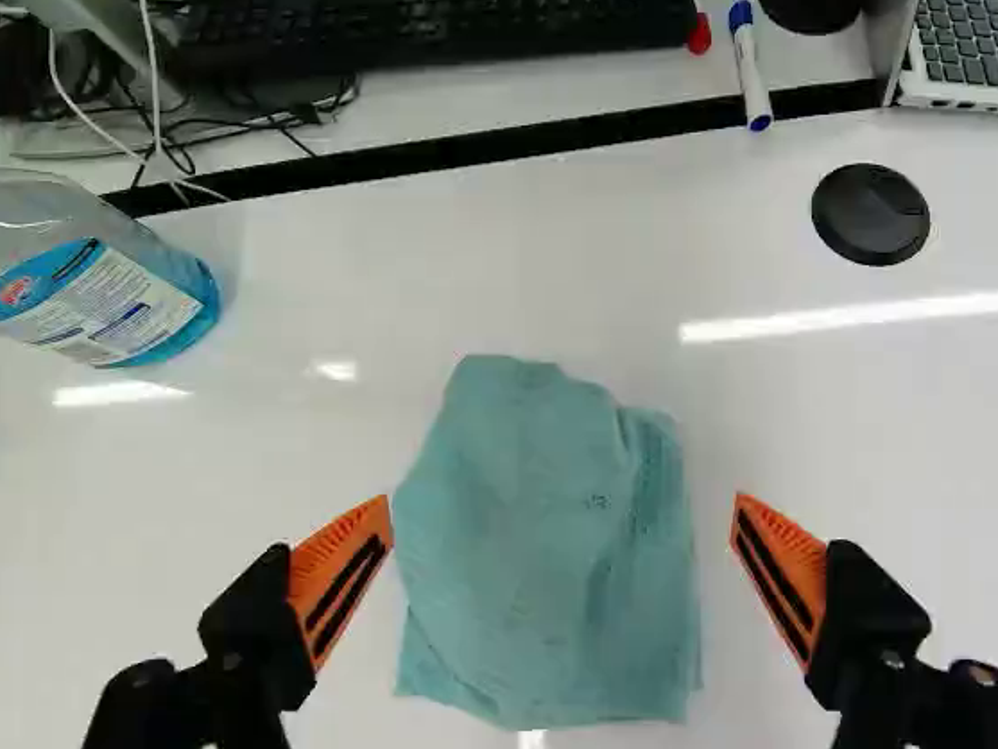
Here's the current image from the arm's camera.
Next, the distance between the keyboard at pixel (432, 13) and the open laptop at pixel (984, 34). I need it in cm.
about 46.4 centimetres
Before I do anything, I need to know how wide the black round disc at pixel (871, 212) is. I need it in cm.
about 9.1 centimetres
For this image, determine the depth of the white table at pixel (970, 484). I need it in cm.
about 29.0 centimetres
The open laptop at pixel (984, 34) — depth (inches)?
about 13.4 inches
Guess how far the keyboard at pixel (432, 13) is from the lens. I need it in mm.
about 348 millimetres
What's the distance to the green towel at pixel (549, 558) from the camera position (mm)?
about 257 millimetres
